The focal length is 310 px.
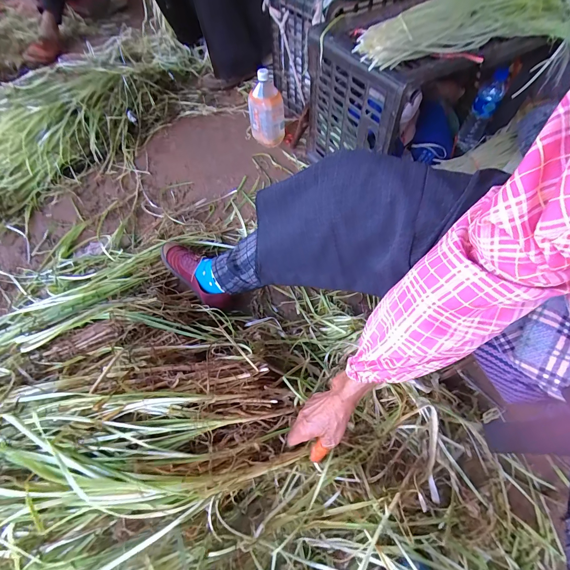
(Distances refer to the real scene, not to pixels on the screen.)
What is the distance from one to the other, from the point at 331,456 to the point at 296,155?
77.2cm

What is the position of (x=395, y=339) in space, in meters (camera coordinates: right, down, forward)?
(0.115, 0.057, 0.325)

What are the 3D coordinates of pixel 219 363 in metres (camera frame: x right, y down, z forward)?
(-0.103, 0.124, 0.496)

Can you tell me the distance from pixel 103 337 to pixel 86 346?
0.03 m

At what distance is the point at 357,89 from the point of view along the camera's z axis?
0.64 metres

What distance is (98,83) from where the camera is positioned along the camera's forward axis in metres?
0.84

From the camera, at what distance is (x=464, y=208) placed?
359 millimetres

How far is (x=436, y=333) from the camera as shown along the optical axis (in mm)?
299

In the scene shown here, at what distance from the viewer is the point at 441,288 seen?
11.28 inches

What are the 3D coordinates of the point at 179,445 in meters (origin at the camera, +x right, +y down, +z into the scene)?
(-0.144, 0.218, 0.426)

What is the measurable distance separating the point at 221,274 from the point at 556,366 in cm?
49.9

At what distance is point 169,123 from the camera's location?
0.95 m

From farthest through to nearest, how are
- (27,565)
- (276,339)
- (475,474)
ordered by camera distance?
(276,339)
(475,474)
(27,565)

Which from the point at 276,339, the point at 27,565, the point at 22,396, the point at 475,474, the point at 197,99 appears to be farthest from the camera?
the point at 197,99

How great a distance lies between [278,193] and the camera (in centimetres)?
47.6

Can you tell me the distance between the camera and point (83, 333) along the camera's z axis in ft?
1.80

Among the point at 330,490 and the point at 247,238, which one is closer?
the point at 330,490

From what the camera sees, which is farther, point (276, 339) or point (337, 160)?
point (276, 339)

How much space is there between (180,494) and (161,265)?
0.45 metres

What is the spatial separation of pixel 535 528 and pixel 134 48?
1.54 meters

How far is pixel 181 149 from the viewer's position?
36.31 inches

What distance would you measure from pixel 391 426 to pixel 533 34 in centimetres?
82.2

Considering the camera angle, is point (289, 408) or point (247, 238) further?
point (247, 238)
